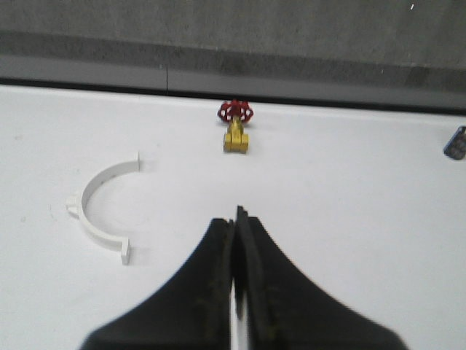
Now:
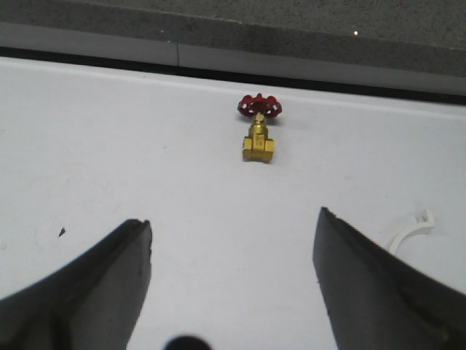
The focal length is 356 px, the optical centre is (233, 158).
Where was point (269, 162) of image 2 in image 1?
[245, 152]
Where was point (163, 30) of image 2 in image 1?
[156, 57]
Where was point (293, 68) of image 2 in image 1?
[260, 87]
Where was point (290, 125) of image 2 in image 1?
[261, 128]
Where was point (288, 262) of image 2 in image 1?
[265, 222]
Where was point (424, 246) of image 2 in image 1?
[374, 208]
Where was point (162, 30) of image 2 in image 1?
[155, 57]
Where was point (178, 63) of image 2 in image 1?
[167, 86]
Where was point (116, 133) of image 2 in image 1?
[119, 136]
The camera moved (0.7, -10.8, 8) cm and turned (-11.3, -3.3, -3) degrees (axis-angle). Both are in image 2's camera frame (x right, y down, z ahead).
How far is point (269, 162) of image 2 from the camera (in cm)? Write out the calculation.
Same point in image 1: (245, 152)
Lens distortion: small
Corrected for the turn = (245, 152) rotated by (11.3, 3.3, 3) degrees = (268, 82)
Parallax in y = 82 - 162 = -80 px
Pixels from centre = 82 - 158 = -76 px
Depth = (focal length * move down - pixels from centre * move ahead) / parallax = (356 * (-10.8) - (-76) * 8) / (-80) = (-3844.8 - (-608)) / (-80) = -3236.8 / (-80) = 40.5 cm
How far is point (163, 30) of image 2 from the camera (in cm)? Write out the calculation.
Same point in image 1: (156, 57)
Lens distortion: small
Corrected for the turn = (156, 57) rotated by (11.3, 3.3, 3) degrees = (180, -27)
Parallax in y = -27 - 30 = -57 px
Pixels from centre = -27 - 158 = -185 px
Depth = (focal length * move down - pixels from centre * move ahead) / parallax = (356 * (-10.8) - (-185) * 8) / (-57) = (-3844.8 - (-1480)) / (-57) = -2364.8 / (-57) = 41.5 cm
